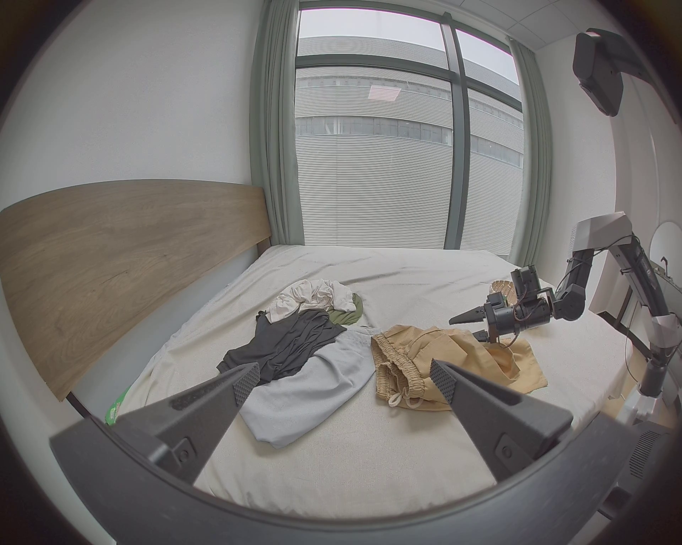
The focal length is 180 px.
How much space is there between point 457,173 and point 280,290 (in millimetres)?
1669

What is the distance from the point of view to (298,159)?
131.1cm

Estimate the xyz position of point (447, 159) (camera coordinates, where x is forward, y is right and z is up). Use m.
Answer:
(1.321, 0.939, 0.992)

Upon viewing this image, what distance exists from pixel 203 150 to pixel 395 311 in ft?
3.636

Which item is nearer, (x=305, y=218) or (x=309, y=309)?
(x=309, y=309)

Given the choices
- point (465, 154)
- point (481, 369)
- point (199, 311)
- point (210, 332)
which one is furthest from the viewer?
point (465, 154)

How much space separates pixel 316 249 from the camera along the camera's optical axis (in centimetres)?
131.7

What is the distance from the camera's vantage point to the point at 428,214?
4.905 feet

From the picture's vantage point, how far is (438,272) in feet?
3.127

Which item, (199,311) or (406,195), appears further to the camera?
(406,195)

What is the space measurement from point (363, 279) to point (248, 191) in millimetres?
908

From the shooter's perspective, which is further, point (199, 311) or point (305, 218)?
point (305, 218)

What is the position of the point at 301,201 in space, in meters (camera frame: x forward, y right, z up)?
(1.427, -0.319, 0.583)

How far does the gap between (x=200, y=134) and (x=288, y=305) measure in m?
0.894

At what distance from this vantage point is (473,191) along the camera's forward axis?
4.333 feet

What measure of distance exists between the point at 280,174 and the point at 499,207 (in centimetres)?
194.1

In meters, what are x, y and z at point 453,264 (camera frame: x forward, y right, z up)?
(1.094, 0.740, 0.057)

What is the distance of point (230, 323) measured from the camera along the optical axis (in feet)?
1.736

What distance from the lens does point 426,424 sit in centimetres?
26.8

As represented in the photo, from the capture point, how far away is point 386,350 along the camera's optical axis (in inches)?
16.64

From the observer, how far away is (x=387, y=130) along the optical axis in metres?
1.235

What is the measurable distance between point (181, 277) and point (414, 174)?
168.1 centimetres

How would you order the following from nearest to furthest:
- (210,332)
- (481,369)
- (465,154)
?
(481,369) < (210,332) < (465,154)
